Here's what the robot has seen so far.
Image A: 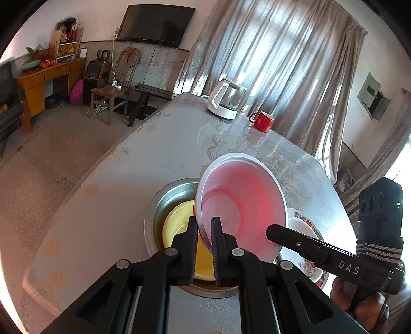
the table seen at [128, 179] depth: 26.1 cm.
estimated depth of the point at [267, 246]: 15.4 cm.
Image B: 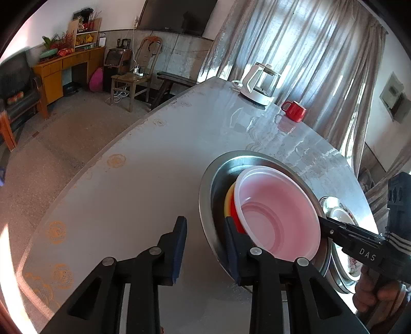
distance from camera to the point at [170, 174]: 19.9 cm.
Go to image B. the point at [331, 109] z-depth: 125.3 cm.
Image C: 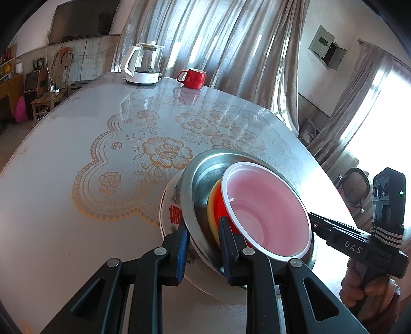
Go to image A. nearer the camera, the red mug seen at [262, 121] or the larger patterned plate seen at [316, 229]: The larger patterned plate.
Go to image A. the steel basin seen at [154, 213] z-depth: 18.1 cm.
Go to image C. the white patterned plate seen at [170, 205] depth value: 15.3 cm.
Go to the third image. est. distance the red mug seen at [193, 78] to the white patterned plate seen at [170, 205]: 62.8 cm.
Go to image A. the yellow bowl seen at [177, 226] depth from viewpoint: 20.0 cm.
